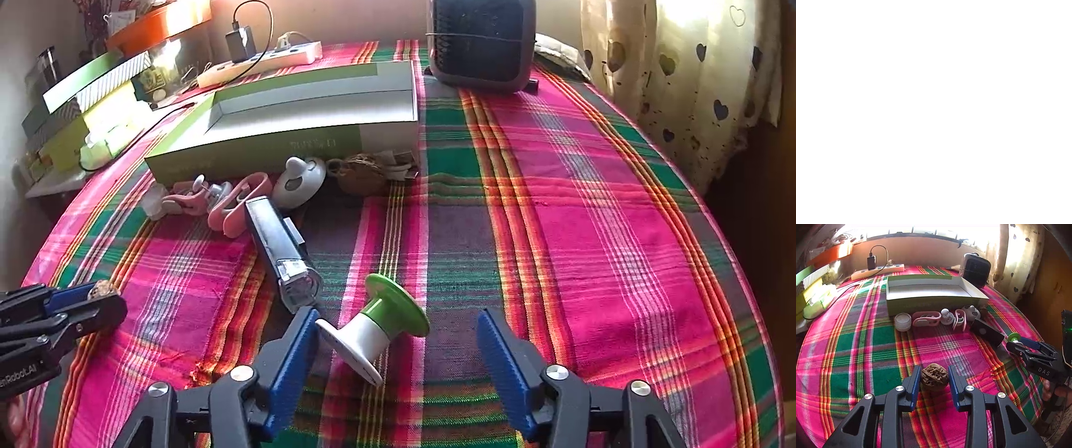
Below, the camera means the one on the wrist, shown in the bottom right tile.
The real width of the white jar @ (903, 321) is roughly 2.6cm.
In this photo, of the power strip @ (879, 272) and the brown walnut @ (934, 376), the more distant one is the power strip.
The estimated distance from the power strip @ (879, 272) to the white jar @ (903, 321) is 38.0cm.
The range from the camera to the white jar @ (903, 321) is 15.6cm.
In this image, the depth of the white knob toy @ (946, 314) is roughly 16.8cm.
